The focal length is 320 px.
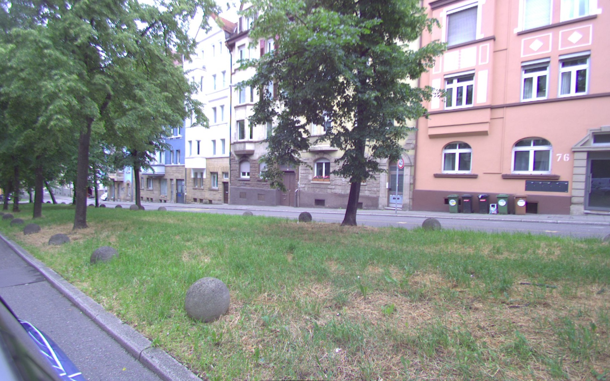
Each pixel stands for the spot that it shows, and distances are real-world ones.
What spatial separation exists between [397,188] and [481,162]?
419cm

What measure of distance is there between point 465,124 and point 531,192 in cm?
423

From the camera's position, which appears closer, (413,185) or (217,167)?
(413,185)

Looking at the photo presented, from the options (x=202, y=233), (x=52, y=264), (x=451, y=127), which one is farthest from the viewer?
(x=451, y=127)

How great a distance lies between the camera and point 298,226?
971cm

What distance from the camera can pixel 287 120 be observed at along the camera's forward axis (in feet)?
26.9

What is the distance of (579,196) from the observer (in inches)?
523

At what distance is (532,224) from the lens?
11.8 meters

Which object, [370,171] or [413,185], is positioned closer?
[370,171]

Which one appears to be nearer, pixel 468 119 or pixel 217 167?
pixel 468 119

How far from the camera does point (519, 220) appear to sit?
12.7m

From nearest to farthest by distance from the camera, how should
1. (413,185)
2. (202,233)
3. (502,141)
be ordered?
(202,233) < (502,141) < (413,185)

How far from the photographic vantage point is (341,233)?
7.90 meters

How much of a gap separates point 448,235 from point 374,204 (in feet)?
42.1

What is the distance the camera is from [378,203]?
19.5m

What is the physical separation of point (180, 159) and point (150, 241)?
102 ft

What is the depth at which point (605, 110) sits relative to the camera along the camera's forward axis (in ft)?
41.9

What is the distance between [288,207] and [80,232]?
16438 millimetres

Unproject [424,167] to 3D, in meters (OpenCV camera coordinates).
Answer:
(6.92, -1.21, 17.66)

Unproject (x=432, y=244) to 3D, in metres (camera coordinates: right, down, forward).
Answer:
(2.60, 1.06, 6.22)

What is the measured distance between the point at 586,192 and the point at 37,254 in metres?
19.0

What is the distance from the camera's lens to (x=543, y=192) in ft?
46.3

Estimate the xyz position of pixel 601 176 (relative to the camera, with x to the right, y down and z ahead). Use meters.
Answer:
(12.46, -0.54, 13.09)
